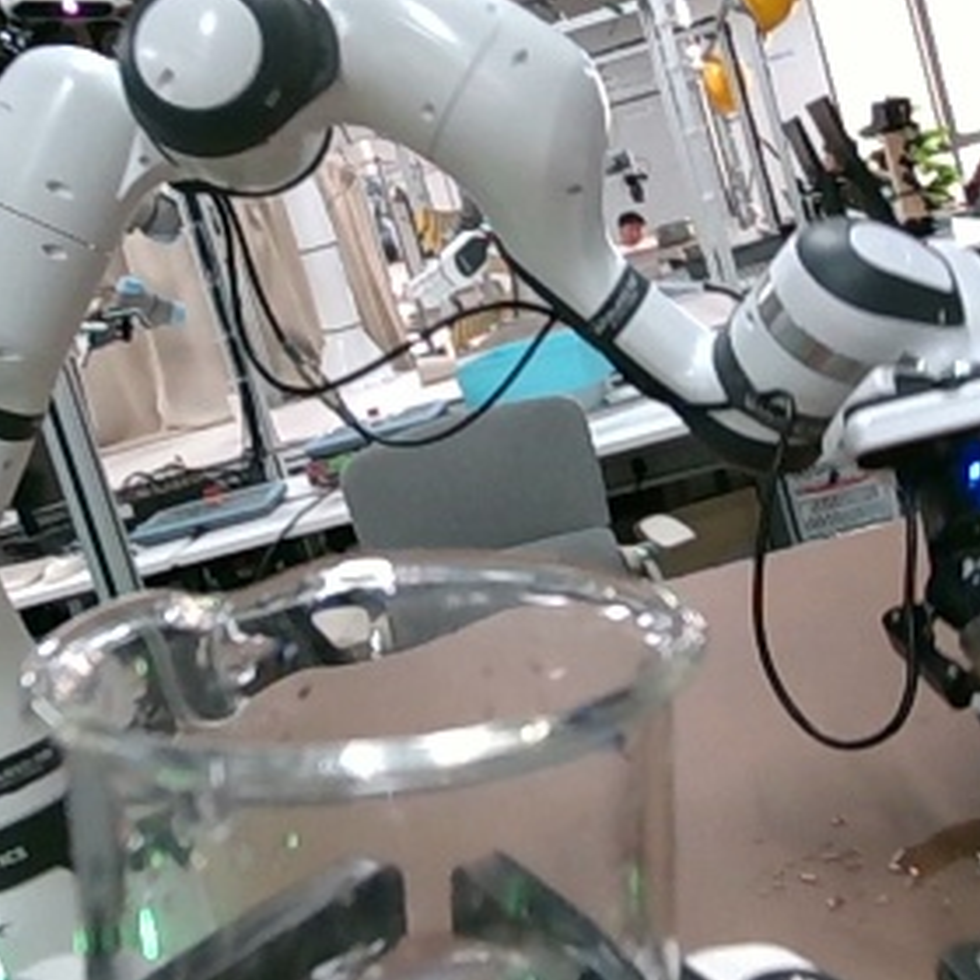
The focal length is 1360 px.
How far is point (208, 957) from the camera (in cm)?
9.3
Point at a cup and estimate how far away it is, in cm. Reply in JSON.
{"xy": [376, 876], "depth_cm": 9.2}
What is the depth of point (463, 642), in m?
0.133
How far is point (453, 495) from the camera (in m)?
2.387
